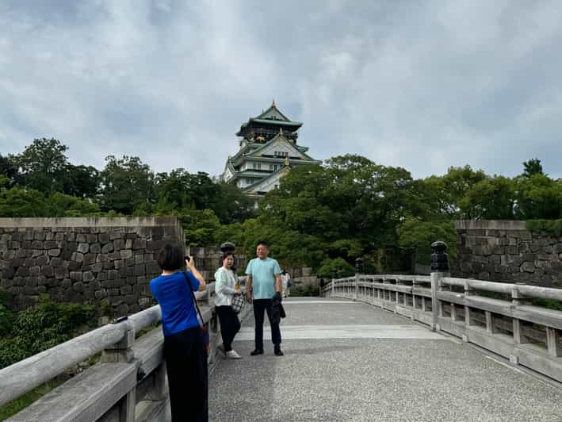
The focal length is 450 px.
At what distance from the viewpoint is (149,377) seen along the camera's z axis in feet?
11.1

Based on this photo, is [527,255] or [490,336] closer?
[490,336]

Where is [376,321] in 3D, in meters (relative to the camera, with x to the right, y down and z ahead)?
(2.03, 2.34, 9.43)

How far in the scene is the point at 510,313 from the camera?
5164mm

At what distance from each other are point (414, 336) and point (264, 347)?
8.25 ft

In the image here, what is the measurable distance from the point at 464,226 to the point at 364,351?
21.6m

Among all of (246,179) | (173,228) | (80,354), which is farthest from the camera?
(246,179)

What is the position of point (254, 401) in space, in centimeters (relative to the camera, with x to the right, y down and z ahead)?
(-25, 177, 414)

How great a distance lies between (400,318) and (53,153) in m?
34.8

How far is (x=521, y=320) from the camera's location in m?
5.12

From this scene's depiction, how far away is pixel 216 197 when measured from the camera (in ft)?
125

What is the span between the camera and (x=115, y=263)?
2069cm

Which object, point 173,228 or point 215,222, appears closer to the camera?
point 173,228

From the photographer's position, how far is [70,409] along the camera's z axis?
1.92 meters

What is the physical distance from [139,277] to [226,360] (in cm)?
1605

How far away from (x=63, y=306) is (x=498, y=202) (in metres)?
24.6

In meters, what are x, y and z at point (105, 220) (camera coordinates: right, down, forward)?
(-8.27, 0.47, 21.05)

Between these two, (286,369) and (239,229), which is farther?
(239,229)

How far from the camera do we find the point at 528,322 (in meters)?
5.06

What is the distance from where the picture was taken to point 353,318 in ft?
32.8

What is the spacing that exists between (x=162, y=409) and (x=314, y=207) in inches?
770

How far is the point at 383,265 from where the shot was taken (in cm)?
2659

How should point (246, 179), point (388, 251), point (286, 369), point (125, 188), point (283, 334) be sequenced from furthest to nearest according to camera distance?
point (246, 179), point (125, 188), point (388, 251), point (283, 334), point (286, 369)
